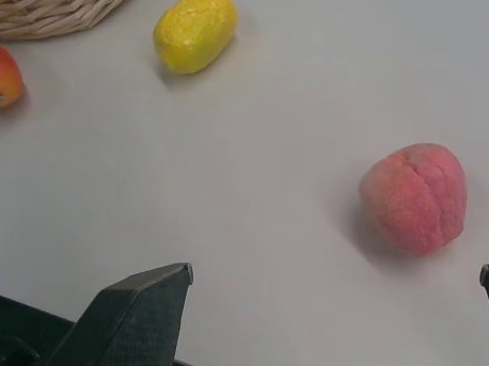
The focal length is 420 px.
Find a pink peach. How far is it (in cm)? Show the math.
Location: (413, 193)
Endpoints: (395, 152), (441, 246)
Size in pixels = √((441 - 395)² + (246 - 152)²) = 105 px
Actual size ≈ 6.1 cm
Depth = focal length · actual size / size in pixels = 420 · 6.1 / 105 = 24.4 cm
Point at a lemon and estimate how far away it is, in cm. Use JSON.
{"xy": [195, 29], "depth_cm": 31.8}
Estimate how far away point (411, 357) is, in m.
0.25
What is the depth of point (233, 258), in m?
0.29
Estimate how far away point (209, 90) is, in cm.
34.3
